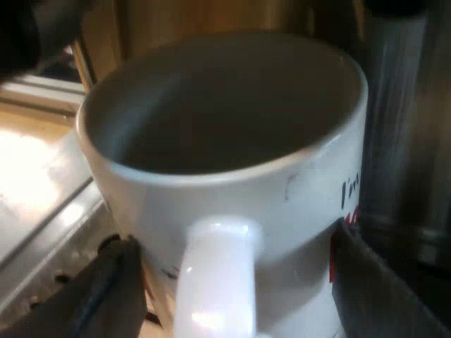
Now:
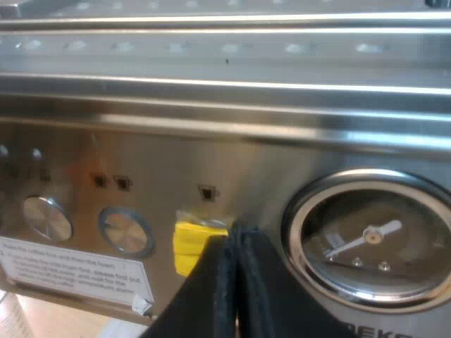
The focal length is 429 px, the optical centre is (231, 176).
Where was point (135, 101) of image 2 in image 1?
out of view
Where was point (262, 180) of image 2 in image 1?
out of view
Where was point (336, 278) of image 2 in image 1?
out of view
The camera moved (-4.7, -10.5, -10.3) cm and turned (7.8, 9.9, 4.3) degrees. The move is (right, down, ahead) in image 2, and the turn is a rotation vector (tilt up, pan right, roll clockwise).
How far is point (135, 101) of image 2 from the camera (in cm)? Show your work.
Match in image 1: out of view, so can't triangulate
Depth ~ 13.8 cm
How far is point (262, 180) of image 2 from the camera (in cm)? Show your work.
Match in image 1: out of view, so can't triangulate
Depth ~ 13.6 cm
